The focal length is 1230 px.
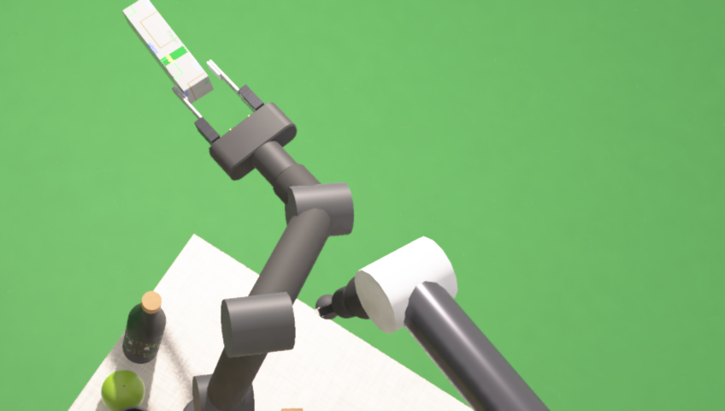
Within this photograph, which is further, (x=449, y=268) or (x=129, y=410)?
(x=129, y=410)

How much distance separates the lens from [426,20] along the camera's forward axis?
11.679 ft

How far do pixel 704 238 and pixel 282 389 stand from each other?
5.913ft

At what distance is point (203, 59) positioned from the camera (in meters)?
3.33

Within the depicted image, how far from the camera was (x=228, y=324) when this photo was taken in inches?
59.91

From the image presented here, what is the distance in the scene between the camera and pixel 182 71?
1847 millimetres

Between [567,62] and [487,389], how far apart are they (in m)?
2.24

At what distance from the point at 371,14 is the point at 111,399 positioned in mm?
1843

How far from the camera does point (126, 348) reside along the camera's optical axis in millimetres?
1997

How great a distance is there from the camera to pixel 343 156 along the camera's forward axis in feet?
10.88

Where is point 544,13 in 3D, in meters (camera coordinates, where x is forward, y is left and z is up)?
(3.673, -0.543, 0.574)

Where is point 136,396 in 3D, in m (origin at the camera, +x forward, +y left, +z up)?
(1.957, 0.360, -0.304)

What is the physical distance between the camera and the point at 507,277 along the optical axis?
328.4 centimetres

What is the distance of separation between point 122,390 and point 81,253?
114.3cm

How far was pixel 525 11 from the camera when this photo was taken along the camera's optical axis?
12.003 feet

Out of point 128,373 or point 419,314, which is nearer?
point 419,314
